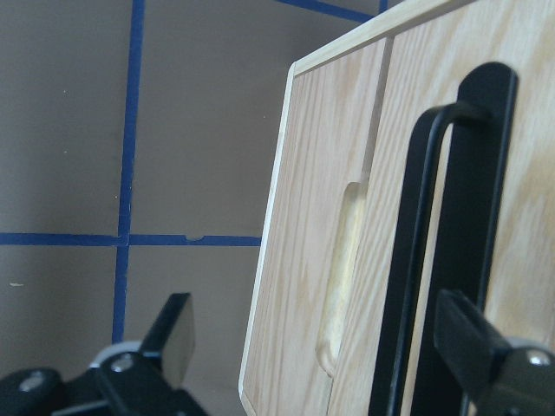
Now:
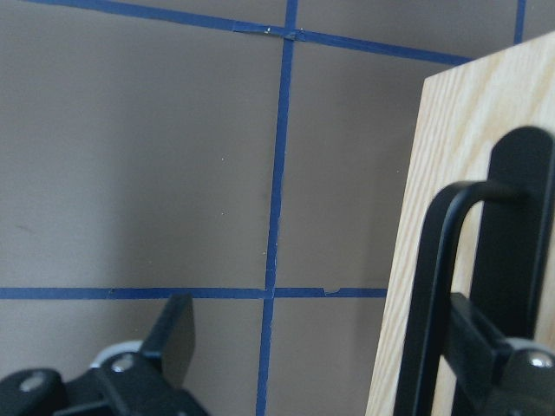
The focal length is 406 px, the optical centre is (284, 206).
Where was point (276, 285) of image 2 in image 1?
[131, 232]
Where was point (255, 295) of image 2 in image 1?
[107, 243]
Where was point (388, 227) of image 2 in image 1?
[254, 174]
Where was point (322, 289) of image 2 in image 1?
[183, 237]
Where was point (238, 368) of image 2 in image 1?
[89, 321]
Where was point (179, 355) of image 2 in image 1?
on the gripper
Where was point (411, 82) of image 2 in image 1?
[277, 26]
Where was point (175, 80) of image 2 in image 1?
out of view
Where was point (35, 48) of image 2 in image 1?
out of view
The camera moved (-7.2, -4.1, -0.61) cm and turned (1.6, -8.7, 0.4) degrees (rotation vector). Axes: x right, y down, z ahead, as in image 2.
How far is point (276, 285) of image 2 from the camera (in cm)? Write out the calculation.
Match in image 1: (131, 232)
Lens distortion: small
With the camera's turn undone = (131, 232) rotated by (-1.6, 8.7, -0.4) degrees = (198, 243)
Shift in x = 198 − 276 = -78 px
Pixels from centre = 198 − 284 = -86 px
Depth = (focal length × move right − pixels from centre × move ahead) / shift = (406 × (-7.2) − (-86) × (-0.61)) / (-78) = (-2923.2 − 52.46) / (-78) = -2975.66 / (-78) = 38.1 cm
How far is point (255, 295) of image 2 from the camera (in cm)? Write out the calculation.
Match in image 1: (107, 243)
Lens distortion: small
With the camera's turn undone = (107, 243) rotated by (-1.6, 8.7, -0.4) degrees = (176, 253)
Shift in x = 176 − 255 = -79 px
Pixels from centre = 176 − 284 = -108 px
Depth = (focal length × move right − pixels from centre × move ahead) / shift = (406 × (-7.2) − (-108) × (-0.61)) / (-79) = (-2923.2 − 65.88) / (-79) = -2989.08 / (-79) = 37.8 cm
